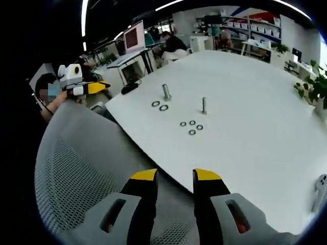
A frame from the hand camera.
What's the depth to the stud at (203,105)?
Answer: About 316 mm.
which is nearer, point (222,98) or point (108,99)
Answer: Point (222,98).
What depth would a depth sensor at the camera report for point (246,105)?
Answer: About 323 mm.
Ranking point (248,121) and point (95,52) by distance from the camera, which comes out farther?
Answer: Point (95,52).
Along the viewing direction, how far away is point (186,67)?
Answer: About 663 mm.
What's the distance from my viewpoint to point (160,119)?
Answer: About 368 mm.
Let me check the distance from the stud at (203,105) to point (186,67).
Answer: About 471 mm.
